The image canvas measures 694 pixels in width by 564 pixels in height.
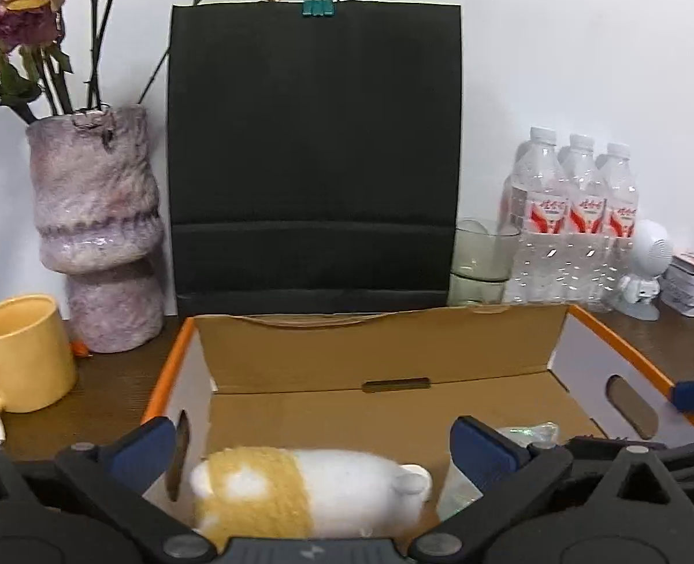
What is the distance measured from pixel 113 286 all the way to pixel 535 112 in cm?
51.2

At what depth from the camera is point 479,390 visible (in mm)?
351

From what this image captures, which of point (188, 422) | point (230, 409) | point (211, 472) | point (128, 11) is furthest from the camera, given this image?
point (128, 11)

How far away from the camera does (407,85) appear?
13.19 inches

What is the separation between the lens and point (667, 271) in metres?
0.562

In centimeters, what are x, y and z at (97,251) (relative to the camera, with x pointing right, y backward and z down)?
(-21.9, -33.6, -3.0)

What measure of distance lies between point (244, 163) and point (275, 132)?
37mm

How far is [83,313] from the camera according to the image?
36.9 cm

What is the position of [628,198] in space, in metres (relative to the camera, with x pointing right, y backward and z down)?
(0.363, -0.463, -0.113)

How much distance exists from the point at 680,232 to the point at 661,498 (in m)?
0.705

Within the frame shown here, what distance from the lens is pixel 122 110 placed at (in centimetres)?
31.9

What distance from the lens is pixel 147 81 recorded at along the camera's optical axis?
1.301 feet

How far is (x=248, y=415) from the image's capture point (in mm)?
311

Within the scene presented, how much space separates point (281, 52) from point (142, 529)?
355 mm

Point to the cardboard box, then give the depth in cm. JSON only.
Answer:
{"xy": [374, 349], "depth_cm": 33.8}

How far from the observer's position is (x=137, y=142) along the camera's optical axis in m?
0.348

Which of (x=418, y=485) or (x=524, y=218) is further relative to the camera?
(x=524, y=218)

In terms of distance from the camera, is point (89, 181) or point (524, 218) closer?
point (89, 181)

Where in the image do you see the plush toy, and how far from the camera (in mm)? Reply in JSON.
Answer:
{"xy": [299, 490], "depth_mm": 186}
